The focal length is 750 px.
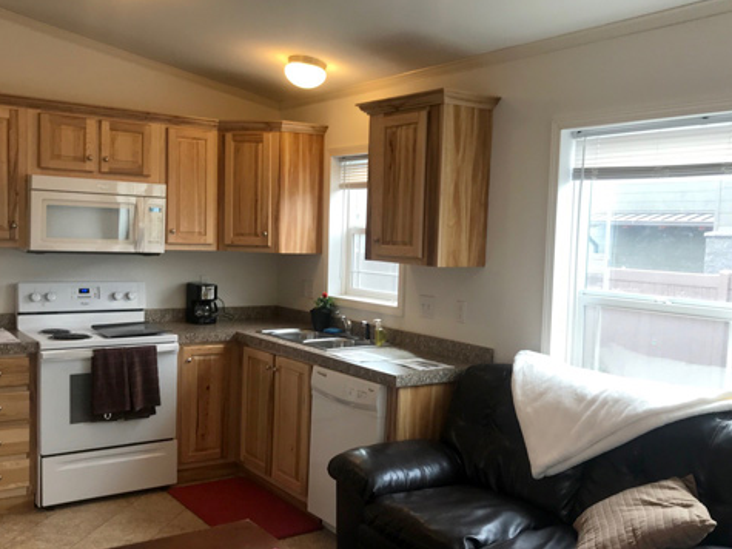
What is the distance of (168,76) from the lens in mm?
4793

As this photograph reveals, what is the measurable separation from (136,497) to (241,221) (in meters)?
1.73

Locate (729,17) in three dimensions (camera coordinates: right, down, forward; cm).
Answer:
(130, -92, 267)

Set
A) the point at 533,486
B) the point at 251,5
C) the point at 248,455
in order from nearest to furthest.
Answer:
1. the point at 533,486
2. the point at 251,5
3. the point at 248,455

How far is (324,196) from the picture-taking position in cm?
482

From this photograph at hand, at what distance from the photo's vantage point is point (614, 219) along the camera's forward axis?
127 inches

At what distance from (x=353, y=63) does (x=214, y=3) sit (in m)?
0.84

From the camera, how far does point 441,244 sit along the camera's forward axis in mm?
3516

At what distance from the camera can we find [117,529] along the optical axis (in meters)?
3.70

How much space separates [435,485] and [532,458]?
43 cm

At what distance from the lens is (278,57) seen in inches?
167

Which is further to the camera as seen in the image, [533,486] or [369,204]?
[369,204]

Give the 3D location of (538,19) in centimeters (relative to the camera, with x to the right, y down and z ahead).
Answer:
(71, -105, 312)

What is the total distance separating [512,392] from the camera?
3.13 m

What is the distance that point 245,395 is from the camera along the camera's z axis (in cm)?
449

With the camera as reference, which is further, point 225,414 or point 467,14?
point 225,414

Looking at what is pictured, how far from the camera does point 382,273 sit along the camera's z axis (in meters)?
4.54

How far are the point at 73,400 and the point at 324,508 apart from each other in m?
1.43

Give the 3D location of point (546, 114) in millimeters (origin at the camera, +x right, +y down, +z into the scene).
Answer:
(813, -718, 3390)

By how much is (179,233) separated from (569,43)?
2519 millimetres

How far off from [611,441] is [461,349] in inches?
48.2

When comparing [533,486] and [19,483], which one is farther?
[19,483]

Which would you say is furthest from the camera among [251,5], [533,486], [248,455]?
[248,455]
